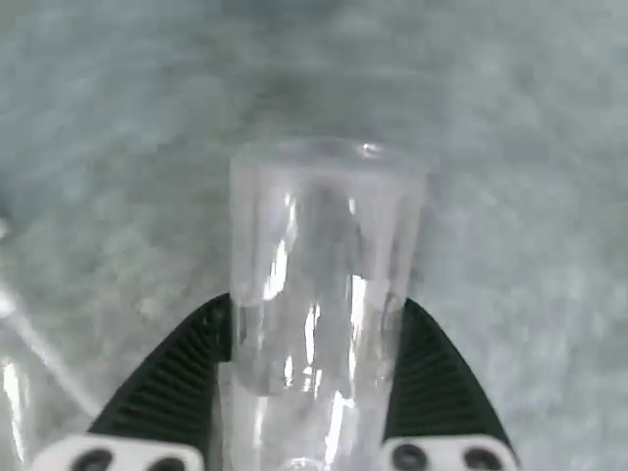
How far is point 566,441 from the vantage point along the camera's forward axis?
14.5cm

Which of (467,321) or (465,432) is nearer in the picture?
(465,432)

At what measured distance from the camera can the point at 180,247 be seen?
12.9 centimetres

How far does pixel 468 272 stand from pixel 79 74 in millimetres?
118

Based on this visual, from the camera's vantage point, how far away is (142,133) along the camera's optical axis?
0.119 m

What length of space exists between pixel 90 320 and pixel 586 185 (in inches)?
5.85

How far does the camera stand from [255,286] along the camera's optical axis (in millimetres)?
125

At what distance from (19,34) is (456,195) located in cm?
12.1

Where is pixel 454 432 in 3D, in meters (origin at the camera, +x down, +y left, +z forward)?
(0.037, -0.025, 0.083)

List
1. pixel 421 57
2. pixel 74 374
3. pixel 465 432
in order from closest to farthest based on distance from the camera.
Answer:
1. pixel 465 432
2. pixel 421 57
3. pixel 74 374

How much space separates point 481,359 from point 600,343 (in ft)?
0.115

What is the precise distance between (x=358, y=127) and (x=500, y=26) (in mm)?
41

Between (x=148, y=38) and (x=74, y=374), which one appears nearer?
(x=148, y=38)

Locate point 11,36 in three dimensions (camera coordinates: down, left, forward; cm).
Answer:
(-5.1, 8.0, 11.2)

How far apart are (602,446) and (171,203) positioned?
0.516ft

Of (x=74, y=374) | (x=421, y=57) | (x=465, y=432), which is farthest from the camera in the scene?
(x=74, y=374)

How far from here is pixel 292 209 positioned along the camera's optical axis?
0.118 m

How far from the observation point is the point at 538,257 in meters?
0.125

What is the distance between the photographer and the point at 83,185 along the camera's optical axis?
0.124 m

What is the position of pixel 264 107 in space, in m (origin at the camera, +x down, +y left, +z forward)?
(-0.034, 0.015, 0.116)

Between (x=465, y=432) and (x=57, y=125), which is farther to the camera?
(x=57, y=125)

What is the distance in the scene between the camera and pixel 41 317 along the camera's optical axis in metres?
0.138

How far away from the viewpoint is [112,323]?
0.138 metres
